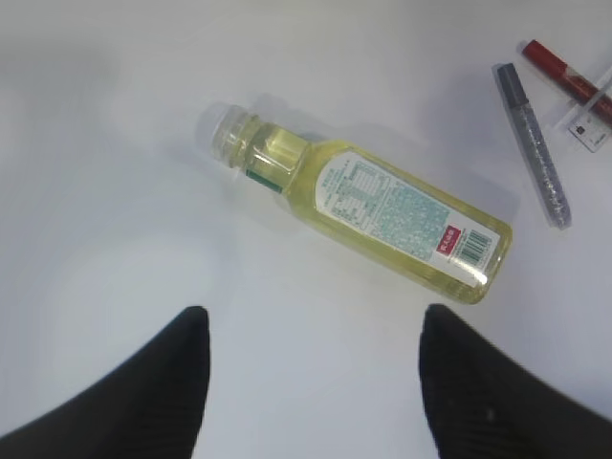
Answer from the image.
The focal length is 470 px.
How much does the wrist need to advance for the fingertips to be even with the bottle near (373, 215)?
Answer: 17.2 centimetres
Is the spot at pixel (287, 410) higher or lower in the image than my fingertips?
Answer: lower
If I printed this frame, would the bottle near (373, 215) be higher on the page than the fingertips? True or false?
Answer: true
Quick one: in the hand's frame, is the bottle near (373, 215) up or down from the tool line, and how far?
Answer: down 3.3 centimetres
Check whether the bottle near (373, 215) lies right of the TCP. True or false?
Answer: true
